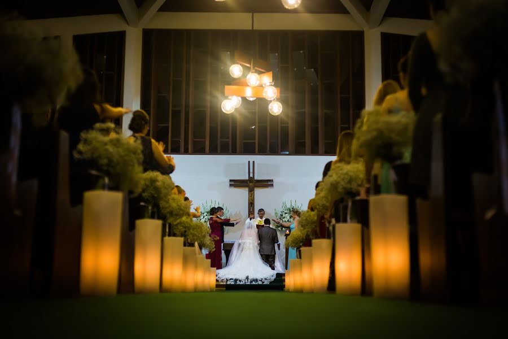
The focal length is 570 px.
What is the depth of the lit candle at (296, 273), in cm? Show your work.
Opposite edges: (295, 259), (296, 291)
Actual size ≈ 35.5 cm
Size in pixels = √((296 - 295)² + (291 - 259)²) = 32 px
Distance = focal length · actual size / size in pixels = 570 · 35.5 / 32 = 632.3 cm
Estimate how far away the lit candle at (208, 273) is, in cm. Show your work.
Opposite edges: (208, 259), (208, 291)
Actual size ≈ 36.6 cm
Size in pixels = 291 - 259 = 32 px
Distance = focal length · actual size / size in pixels = 570 · 36.6 / 32 = 651.9 cm
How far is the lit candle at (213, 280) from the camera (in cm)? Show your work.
Opposite edges: (212, 267), (212, 290)
Actual size ≈ 30.1 cm
Size in pixels = 290 - 267 = 23 px
Distance = focal length · actual size / size in pixels = 570 · 30.1 / 23 = 746.0 cm
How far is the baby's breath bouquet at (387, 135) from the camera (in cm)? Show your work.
Opposite edges: (353, 135), (412, 135)
Actual size ≈ 31.2 cm
Size in pixels = 412 - 353 = 59 px
Distance = focal length · actual size / size in pixels = 570 · 31.2 / 59 = 301.4 cm
